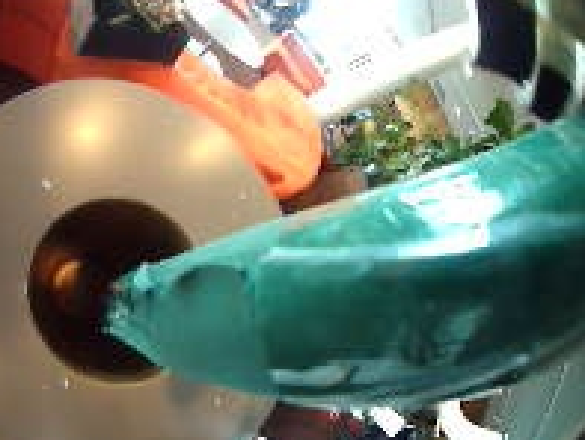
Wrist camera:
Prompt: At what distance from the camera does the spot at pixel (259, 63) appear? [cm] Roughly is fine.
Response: It's about 175 centimetres away.

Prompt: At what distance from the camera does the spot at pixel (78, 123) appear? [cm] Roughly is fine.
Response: It's about 27 centimetres away.

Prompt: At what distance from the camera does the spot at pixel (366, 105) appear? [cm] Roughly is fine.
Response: It's about 301 centimetres away.

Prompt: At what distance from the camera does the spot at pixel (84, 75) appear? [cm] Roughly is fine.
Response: It's about 37 centimetres away.

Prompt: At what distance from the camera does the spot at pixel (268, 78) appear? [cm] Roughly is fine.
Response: It's about 238 centimetres away.

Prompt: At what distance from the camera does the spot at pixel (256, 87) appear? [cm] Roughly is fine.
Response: It's about 232 centimetres away.

